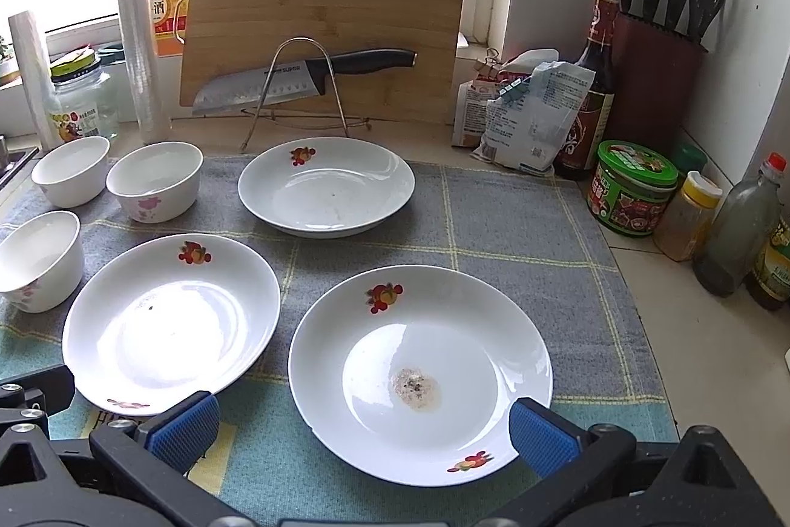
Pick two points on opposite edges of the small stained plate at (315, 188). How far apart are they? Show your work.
Physical size: about 17.8 cm
Edge pixels: (238, 187), (413, 187)
Apparent size = 413 - 238 = 175 px
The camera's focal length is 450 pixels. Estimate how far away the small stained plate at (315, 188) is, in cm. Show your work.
Depth = focal length * physical size / apparent size = 450 * 17.8 / 175 = 45.8 cm
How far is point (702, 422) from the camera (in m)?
0.29
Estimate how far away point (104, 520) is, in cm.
5.1
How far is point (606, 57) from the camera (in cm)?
42.2
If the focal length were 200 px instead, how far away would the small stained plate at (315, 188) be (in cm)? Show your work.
Depth = focal length * physical size / apparent size = 200 * 17.8 / 175 = 20.3 cm
